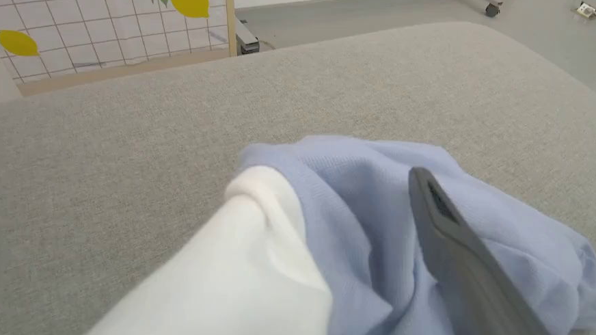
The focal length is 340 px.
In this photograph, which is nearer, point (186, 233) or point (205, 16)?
point (186, 233)

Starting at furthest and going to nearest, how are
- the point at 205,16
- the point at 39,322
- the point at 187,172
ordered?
the point at 205,16 → the point at 187,172 → the point at 39,322

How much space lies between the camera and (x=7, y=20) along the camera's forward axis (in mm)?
635

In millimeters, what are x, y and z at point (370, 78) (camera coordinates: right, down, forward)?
(79, -96, 353)

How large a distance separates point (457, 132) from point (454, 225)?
0.262 m

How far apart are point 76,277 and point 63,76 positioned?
73.0 centimetres

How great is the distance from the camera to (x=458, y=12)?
136.1 centimetres

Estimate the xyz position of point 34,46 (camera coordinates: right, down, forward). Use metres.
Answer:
(-0.519, -0.239, 0.689)

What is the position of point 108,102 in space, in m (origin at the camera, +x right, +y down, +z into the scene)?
(-0.158, -0.055, 0.292)

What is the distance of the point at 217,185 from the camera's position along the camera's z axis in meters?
0.239

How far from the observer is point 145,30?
0.763m

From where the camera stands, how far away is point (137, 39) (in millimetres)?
771

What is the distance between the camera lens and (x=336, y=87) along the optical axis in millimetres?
336

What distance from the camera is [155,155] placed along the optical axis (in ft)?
0.834

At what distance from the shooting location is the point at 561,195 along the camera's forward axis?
26.9 centimetres

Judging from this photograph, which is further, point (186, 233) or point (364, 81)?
point (364, 81)

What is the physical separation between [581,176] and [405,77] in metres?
0.202

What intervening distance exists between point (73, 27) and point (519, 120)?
2.658 ft

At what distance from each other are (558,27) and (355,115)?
173.7cm

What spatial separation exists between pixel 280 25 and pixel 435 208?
115.4 centimetres

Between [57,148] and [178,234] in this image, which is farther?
[57,148]

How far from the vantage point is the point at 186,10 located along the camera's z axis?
0.768 m

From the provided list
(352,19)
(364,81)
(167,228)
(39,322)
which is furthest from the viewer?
(352,19)
